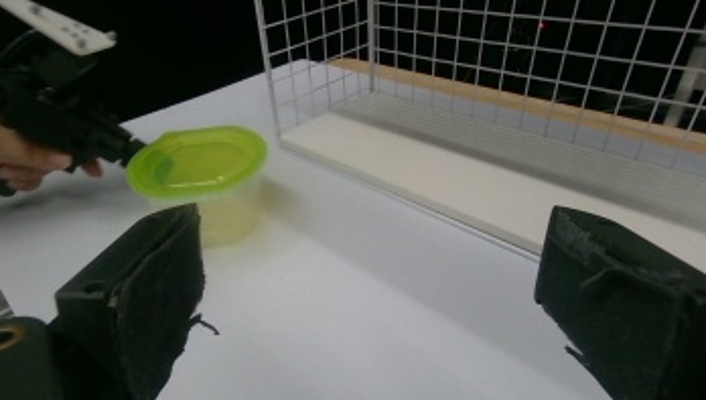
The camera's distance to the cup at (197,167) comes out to 36 centimetres.
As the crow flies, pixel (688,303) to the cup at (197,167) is 34 centimetres.
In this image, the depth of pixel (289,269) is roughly 31 centimetres.
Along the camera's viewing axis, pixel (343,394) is 23 centimetres out.
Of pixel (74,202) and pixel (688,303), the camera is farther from pixel (74,202).
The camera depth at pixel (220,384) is 24 centimetres.
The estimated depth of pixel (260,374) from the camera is 24 centimetres.
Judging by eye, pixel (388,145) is 43 centimetres from the camera.
